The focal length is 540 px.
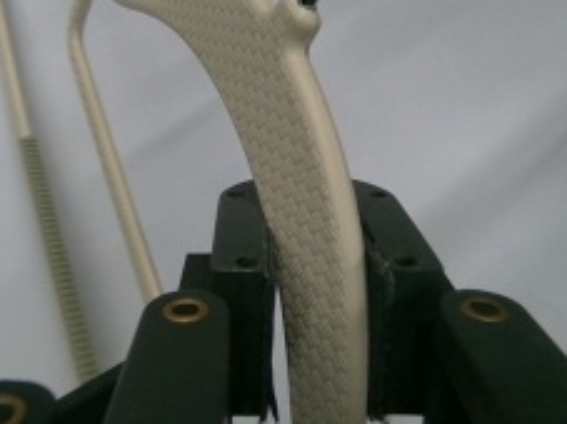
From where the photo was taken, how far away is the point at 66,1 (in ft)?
0.770

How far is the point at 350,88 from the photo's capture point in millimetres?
223

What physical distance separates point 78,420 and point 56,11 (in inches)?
8.57

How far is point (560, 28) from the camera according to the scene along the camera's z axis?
244 millimetres

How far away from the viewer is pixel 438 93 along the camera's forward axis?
0.224 m

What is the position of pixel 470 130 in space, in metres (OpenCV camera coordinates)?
(0.073, -0.032, 0.216)

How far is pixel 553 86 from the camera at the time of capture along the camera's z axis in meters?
0.229

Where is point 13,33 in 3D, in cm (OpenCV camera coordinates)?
(-11.8, -7.8, 22.5)

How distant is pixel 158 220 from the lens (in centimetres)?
19.1

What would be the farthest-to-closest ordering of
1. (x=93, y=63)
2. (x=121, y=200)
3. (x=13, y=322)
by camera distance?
1. (x=93, y=63)
2. (x=121, y=200)
3. (x=13, y=322)

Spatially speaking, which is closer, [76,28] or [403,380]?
[403,380]

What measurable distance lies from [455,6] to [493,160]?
81mm

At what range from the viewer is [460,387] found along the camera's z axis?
6.6 centimetres

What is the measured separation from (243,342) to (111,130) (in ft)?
0.495

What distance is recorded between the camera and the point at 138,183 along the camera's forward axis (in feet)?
0.646

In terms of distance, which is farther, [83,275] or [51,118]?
[51,118]

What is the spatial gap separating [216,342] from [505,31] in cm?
22.6

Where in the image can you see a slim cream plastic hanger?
(266,120)
